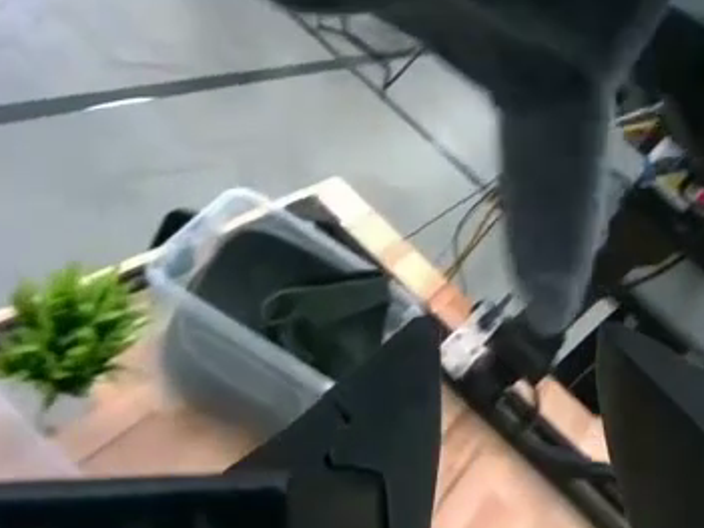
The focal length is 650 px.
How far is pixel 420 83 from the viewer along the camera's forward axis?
356.1 cm

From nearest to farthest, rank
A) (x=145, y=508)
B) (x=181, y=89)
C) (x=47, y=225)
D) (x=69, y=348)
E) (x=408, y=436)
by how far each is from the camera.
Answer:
(x=145, y=508) < (x=408, y=436) < (x=69, y=348) < (x=47, y=225) < (x=181, y=89)

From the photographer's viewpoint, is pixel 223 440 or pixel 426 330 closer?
pixel 426 330

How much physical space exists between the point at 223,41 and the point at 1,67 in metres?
0.968

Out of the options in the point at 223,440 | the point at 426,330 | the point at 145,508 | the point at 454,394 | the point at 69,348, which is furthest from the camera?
the point at 454,394

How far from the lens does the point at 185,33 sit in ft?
9.061

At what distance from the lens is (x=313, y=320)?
70.4 centimetres

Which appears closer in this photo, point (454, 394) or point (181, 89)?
point (454, 394)

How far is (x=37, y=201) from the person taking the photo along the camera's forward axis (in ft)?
6.030

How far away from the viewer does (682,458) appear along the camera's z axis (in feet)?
0.226

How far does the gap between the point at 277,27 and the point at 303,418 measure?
3.359 meters

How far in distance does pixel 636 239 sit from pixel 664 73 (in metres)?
0.466

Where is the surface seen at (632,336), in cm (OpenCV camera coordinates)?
(4.2, 1.1, 9.1)

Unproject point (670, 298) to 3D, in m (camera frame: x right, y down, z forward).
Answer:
(0.643, 0.071, 1.227)

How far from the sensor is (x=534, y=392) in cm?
103.4

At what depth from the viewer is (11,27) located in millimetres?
2272

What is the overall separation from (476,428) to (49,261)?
4.010 ft

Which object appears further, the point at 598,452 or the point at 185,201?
the point at 185,201

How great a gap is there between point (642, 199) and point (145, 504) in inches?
26.78

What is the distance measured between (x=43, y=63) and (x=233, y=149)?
0.625 metres

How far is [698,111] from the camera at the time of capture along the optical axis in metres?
0.246

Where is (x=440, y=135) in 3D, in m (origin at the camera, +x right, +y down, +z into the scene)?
(0.449, -0.644, 3.210)

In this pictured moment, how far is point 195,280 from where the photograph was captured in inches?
27.77
